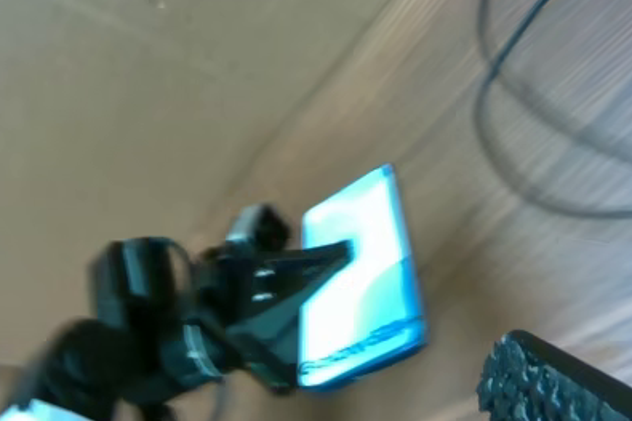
Euclidean distance, fingertips → the phone (cm)? Round it. Don't use digits.
Twenty-one centimetres
